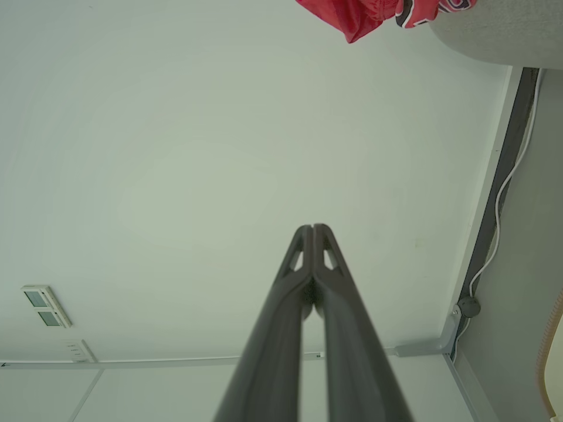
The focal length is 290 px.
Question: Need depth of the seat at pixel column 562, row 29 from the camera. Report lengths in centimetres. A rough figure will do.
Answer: 15

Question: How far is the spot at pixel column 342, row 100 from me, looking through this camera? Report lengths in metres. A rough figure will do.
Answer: 0.54

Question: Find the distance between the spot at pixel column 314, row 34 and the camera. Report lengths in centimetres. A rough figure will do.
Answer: 49

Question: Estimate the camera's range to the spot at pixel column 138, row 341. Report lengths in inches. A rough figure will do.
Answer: 34

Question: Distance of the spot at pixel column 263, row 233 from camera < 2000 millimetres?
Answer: yep

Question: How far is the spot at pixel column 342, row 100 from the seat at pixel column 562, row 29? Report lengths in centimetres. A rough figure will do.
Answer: 40

